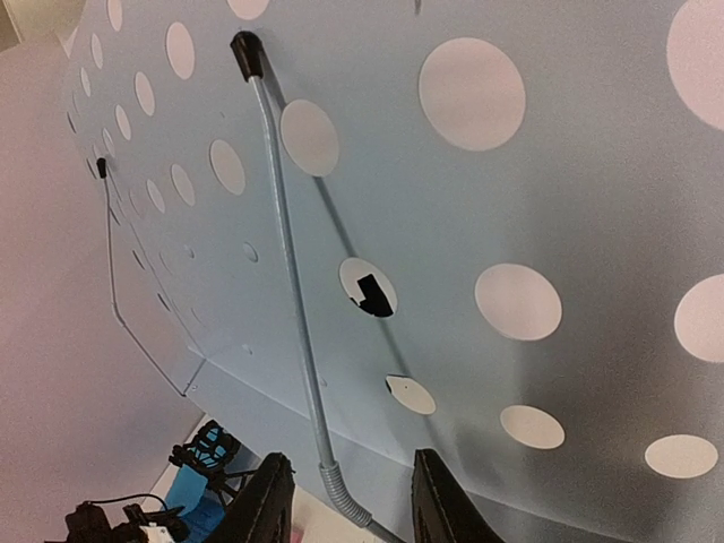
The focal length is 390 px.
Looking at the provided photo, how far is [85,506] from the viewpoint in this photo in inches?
16.85

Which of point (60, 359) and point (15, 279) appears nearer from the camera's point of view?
point (15, 279)

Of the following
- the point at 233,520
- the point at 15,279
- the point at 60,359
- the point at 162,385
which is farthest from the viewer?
the point at 162,385

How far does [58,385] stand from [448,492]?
818 millimetres

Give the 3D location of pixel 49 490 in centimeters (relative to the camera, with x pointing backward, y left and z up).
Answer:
(-53.5, 62.1, -44.4)

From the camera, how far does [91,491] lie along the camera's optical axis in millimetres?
615

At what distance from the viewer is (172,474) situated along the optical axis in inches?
29.88

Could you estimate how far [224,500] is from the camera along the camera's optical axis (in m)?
0.625

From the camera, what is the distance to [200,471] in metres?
0.539

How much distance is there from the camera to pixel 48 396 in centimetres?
57.3

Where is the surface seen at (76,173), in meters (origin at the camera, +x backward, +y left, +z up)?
(-0.639, 0.567, 0.202)

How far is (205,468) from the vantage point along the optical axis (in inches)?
20.55

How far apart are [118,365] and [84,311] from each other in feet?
0.461

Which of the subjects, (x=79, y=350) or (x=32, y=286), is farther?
(x=79, y=350)

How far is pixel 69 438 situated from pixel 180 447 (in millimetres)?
304

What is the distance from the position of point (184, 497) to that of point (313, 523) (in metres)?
0.245

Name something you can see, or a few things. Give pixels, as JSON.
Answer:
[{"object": "wire page-holder", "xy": [287, 272]}]

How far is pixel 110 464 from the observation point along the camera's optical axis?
666mm
